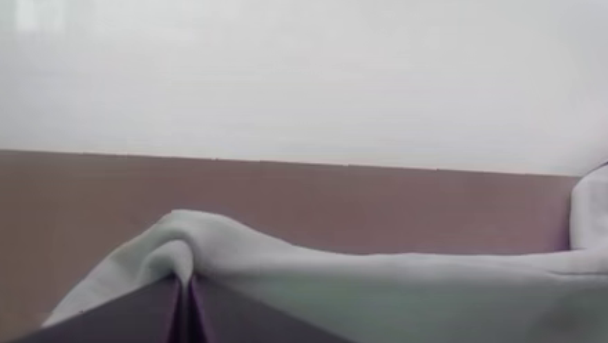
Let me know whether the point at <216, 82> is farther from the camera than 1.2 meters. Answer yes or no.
no
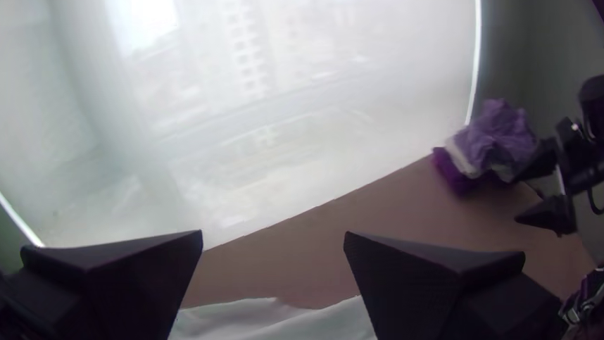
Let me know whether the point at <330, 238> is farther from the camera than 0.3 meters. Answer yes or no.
yes
